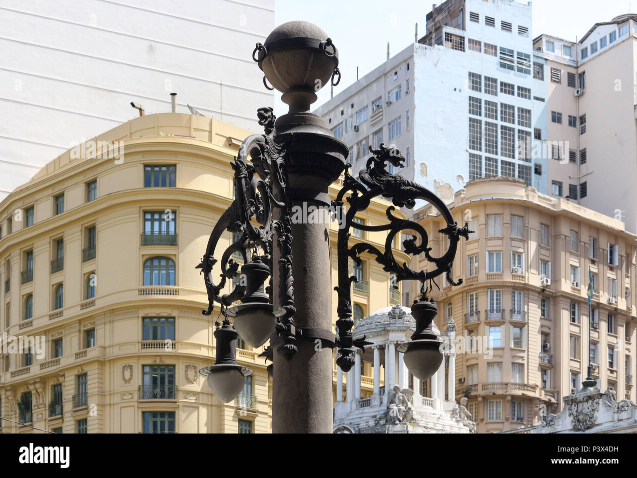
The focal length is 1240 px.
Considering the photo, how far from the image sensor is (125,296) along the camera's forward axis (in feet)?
221

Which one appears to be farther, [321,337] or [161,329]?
[161,329]

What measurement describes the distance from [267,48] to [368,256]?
65898mm

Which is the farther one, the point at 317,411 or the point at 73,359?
the point at 73,359

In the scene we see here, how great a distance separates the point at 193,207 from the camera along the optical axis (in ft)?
229

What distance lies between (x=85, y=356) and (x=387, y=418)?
19190mm

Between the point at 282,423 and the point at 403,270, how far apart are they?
7.87ft

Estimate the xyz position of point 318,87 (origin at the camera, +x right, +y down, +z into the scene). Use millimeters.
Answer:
(0, -1547, 12625)

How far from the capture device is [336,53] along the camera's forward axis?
40.5 ft

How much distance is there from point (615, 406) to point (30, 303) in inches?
1408

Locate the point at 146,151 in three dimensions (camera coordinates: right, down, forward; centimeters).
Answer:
(-973, -494, 7006)

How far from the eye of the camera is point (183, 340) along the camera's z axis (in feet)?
218

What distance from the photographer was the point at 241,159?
10906 mm

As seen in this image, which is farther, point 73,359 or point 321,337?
point 73,359

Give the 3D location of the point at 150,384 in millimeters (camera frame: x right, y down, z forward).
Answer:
(-8911, 7682, 65502)

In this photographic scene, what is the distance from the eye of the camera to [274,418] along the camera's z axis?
451 inches

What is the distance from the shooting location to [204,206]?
231 feet

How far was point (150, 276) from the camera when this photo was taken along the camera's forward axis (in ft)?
225

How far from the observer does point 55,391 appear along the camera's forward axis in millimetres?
69003

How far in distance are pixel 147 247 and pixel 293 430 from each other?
5819 centimetres

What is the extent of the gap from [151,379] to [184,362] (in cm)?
197
